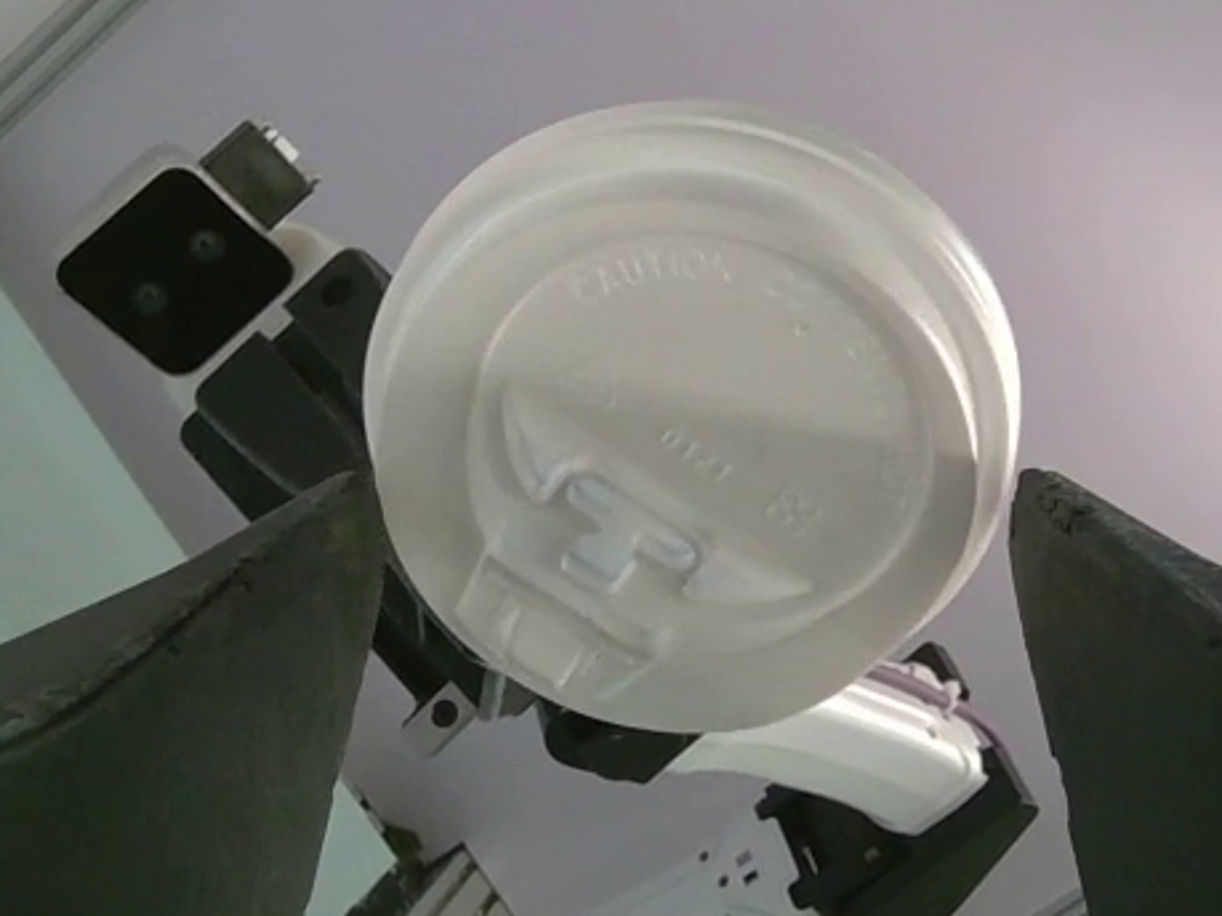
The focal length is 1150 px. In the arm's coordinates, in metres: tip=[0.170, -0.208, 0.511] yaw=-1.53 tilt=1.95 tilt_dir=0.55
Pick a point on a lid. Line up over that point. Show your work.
Lid: at (696, 384)
Going straight down, the gripper lands at: (614, 558)
Gap right in the picture ≈ -0.013 m (as if seen from straight overhead; perspective puts the point's pixel right of the landing spot)
Gap up in the picture ≈ -0.007 m (as if seen from straight overhead; perspective puts the point's pixel above the landing spot)
Picture right, in the arm's axes = (cos(yaw), sin(yaw)) = (cos(-1.53), sin(-1.53)) = (0.041, -0.999)
Picture up, in the arm's axes = (-sin(yaw), cos(yaw)) = (0.999, 0.041)
Move = gap right * picture right + gap up * picture up = -0.013 * (0.041, -0.999) + (-0.007) * (0.999, 0.041) = (-0.008, 0.013) m
Goal = tip + move = (0.170, -0.208) + (-0.008, 0.013) = (0.162, -0.195) m
Distance to move = sqrt((-0.008)^2 + 0.013^2) = 0.015 m
Already lined up (within 0.02 m)? 0.015 < 0.02, so yes
